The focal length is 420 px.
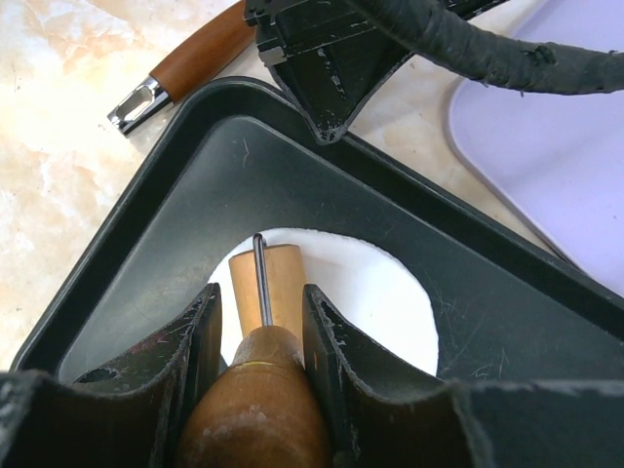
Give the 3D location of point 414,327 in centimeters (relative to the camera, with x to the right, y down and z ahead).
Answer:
(5.9, 5.4, 24.9)

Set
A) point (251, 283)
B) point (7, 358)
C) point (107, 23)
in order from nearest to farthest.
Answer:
point (251, 283)
point (7, 358)
point (107, 23)

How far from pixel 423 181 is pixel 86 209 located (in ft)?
0.670

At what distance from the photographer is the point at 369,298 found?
0.250m

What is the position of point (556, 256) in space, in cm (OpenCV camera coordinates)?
(15.3, 1.4, 27.8)

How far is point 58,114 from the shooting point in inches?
9.97

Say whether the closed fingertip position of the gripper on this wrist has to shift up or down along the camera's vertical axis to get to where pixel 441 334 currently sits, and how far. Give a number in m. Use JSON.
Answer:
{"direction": "down", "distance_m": 0.040}

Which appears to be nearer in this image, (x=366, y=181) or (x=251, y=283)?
(x=251, y=283)

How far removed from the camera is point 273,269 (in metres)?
0.215

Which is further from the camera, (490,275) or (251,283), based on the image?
(490,275)

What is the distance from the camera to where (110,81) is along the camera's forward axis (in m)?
0.258

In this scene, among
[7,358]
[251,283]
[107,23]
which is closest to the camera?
[251,283]

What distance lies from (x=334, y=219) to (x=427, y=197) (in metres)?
0.056

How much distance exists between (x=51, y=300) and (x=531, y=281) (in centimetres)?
29.5

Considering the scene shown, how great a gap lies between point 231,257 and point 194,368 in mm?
151

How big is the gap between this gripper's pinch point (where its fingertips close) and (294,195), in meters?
0.123

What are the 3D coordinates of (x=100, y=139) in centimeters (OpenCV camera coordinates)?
(-13.3, -5.9, 25.4)

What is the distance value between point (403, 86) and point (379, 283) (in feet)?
0.418

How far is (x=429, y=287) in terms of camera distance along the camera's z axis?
265 millimetres

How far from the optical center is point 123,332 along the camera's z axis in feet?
0.801

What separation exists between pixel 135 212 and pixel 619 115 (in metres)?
0.311

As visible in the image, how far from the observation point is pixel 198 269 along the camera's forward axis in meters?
0.252

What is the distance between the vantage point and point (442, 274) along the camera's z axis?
0.266 m

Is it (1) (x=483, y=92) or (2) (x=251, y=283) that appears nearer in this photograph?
(2) (x=251, y=283)

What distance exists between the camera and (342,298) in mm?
249

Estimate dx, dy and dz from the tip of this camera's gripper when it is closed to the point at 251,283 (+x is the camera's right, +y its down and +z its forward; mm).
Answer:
(-14, 3, 64)

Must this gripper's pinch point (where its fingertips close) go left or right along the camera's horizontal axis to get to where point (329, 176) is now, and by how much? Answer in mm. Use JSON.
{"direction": "right", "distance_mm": 28}
